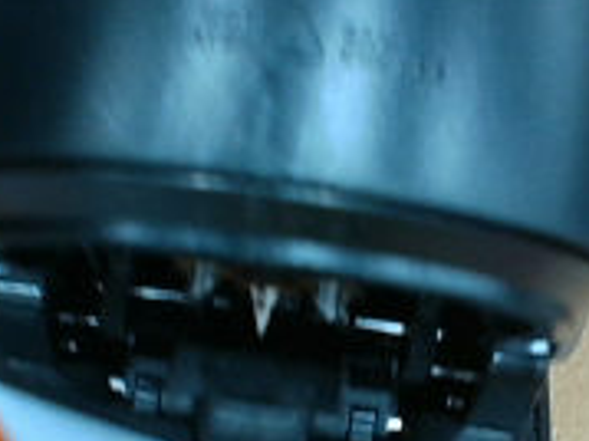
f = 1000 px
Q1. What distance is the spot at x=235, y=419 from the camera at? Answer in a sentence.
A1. The camera is 7.6 inches from the spot at x=235, y=419.

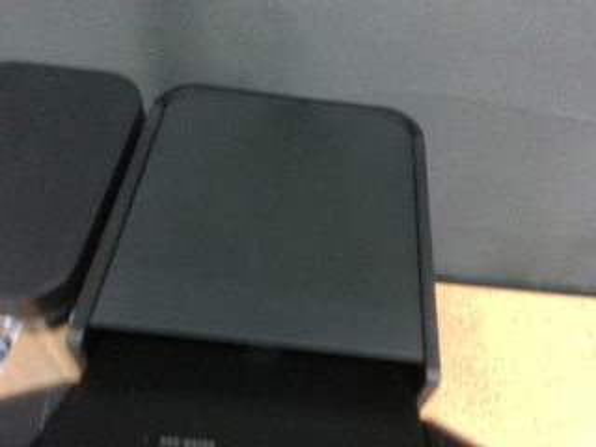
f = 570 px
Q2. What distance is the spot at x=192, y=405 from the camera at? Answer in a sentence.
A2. The camera is 6.8 inches from the spot at x=192, y=405.

